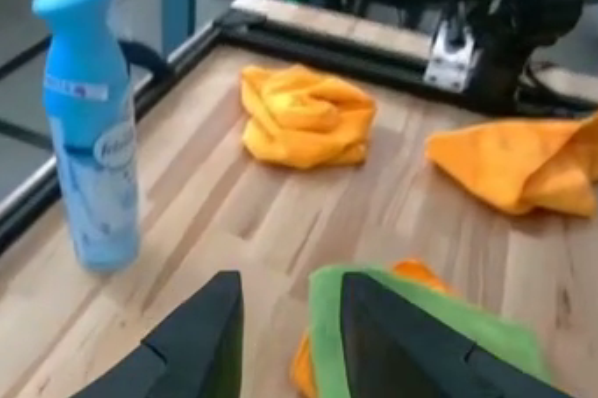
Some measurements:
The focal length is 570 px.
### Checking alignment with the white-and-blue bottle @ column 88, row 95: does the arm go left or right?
left

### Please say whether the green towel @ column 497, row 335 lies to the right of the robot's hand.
yes

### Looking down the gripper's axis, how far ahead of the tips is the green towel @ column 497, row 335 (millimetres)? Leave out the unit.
255

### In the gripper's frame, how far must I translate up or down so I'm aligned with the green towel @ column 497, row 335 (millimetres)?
down 174

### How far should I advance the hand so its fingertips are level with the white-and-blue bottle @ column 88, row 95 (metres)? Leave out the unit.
0.272

